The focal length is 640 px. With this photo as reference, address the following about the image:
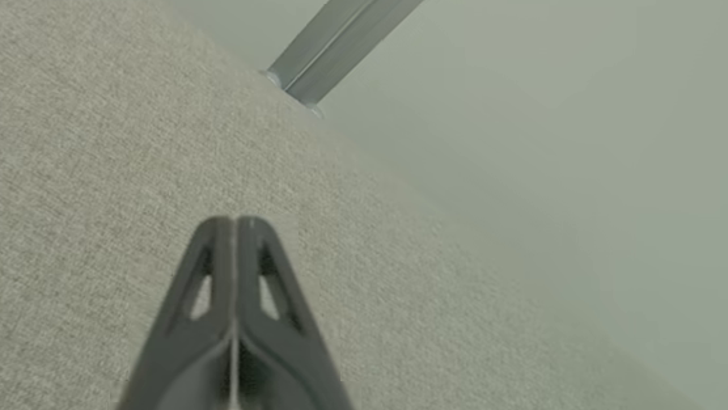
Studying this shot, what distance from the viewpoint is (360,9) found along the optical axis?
68.9 cm

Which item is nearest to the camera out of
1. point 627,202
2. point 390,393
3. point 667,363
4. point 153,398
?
point 153,398

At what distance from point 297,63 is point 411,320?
45.3cm

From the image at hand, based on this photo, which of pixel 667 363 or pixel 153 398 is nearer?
pixel 153 398

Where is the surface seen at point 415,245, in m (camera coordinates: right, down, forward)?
(0.029, 0.024, 0.397)

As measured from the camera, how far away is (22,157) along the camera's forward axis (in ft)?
0.68

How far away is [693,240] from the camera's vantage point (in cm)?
88.3

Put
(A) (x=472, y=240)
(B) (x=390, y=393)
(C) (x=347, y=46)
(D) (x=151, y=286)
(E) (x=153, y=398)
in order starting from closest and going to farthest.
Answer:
(E) (x=153, y=398)
(D) (x=151, y=286)
(B) (x=390, y=393)
(A) (x=472, y=240)
(C) (x=347, y=46)

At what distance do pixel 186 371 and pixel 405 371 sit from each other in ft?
0.80

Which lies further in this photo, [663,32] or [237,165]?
[663,32]

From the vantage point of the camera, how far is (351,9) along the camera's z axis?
2.258 feet

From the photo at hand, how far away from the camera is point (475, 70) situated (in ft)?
2.41

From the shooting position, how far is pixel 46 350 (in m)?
0.17

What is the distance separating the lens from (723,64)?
2.453ft

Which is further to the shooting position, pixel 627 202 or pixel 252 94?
pixel 627 202

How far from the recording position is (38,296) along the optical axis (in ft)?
0.59

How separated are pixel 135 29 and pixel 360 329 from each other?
0.628ft

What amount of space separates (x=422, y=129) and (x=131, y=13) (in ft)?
1.58

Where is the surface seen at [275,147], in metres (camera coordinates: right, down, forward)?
(-0.048, -0.032, 0.347)

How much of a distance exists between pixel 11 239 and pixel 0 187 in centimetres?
2.1

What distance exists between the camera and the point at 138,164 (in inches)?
9.88

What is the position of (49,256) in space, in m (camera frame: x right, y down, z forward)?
(-0.101, 0.017, 0.192)

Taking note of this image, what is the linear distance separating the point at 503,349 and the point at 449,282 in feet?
0.15
